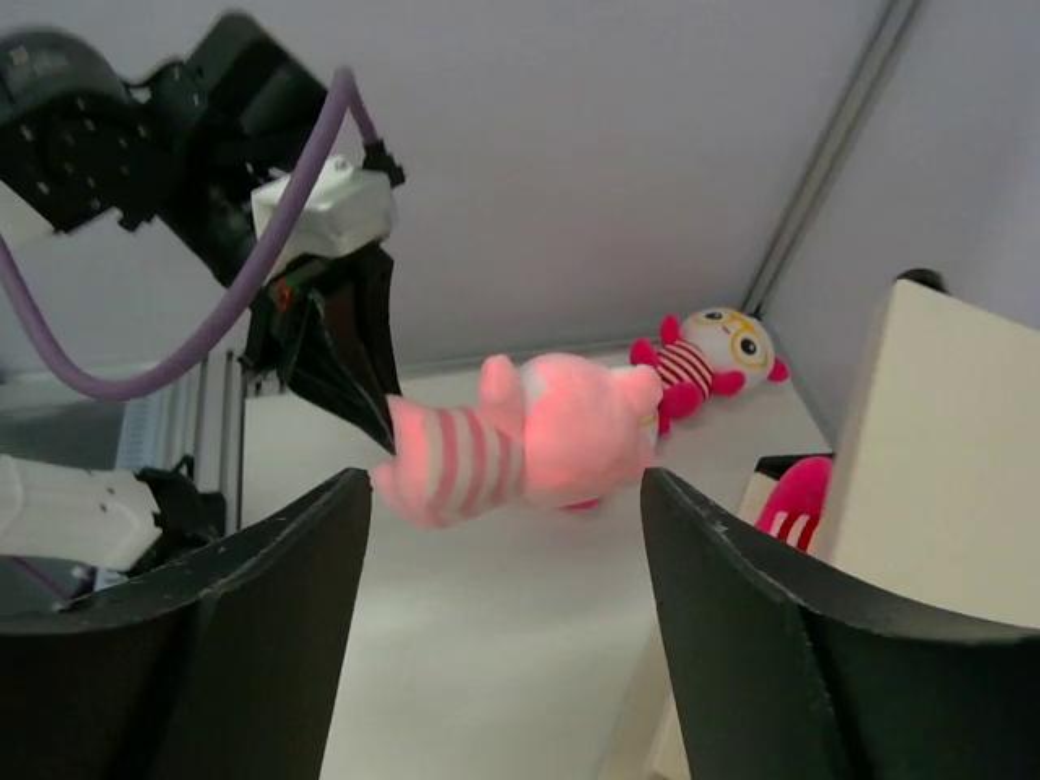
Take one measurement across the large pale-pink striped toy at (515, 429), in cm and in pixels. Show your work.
Physical size ≈ 9.3 cm
Endpoints: (506, 358), (526, 501)
Size in the image = √((526 − 506)² + (501 − 358)²) = 144 px
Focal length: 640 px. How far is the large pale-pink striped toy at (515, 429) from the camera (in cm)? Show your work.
Distance = focal length × physical size / size in the image = 640 × 9.3 / 144 = 41.3 cm
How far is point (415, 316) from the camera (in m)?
0.826
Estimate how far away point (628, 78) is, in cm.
63.5
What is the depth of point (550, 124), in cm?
65.6
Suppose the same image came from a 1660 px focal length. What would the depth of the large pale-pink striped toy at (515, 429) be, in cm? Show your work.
Distance = focal length × physical size / size in the image = 1660 × 9.3 / 144 = 107.2 cm
